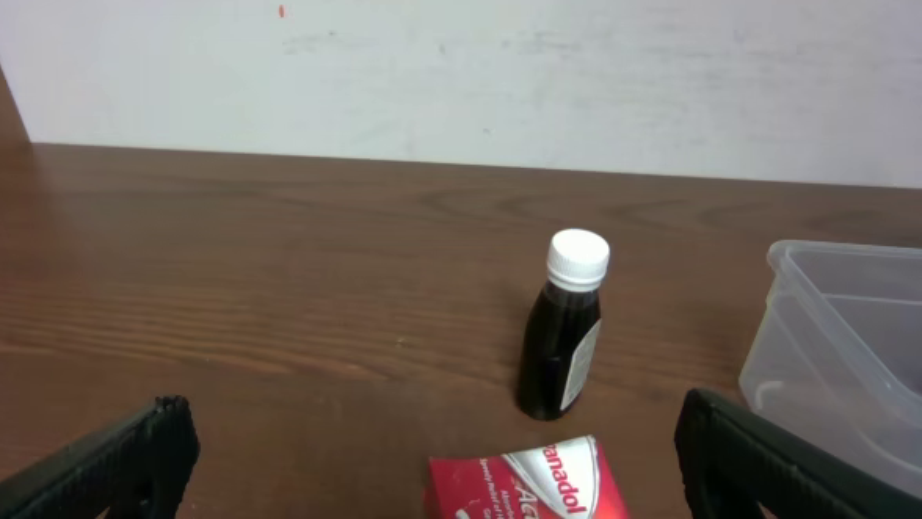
1. Please tell me how far I should go up or down in the gripper frame to center on the red packet near column 548, row 482. Give it in centimeters.
down by 12.8 cm
2. How far must I translate sideways so my jaws align with the red packet near column 548, row 482? Give it in centimeters.
right by 5.7 cm
3. quick check: the bottle near column 565, row 320 left or right of the tool tip
right
4. How far forward of the tool tip is the white cap near column 579, row 250, along the tool axis? Give it in centimeters.
15.7 cm
5. Need the left-right offset of the white cap near column 579, row 250 wrt the fingertips. Give it in centimeters.
right by 7.8 cm
6. How far in the gripper's pointing direction does the red packet near column 548, row 482 lie beyond the fingertips? Give it in centimeters.
8.7 cm
